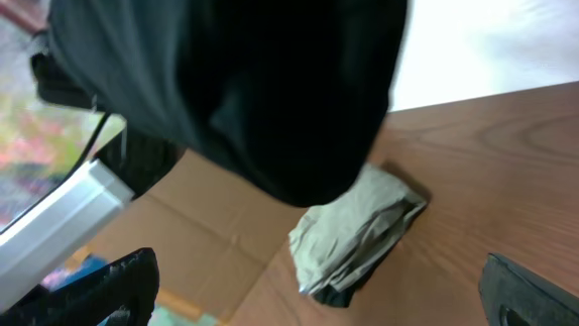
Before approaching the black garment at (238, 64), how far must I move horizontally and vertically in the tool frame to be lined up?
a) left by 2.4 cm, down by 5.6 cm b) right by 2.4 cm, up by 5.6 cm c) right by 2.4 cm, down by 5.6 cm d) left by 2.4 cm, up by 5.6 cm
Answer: d
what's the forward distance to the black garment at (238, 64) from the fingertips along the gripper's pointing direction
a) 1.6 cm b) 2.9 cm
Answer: b
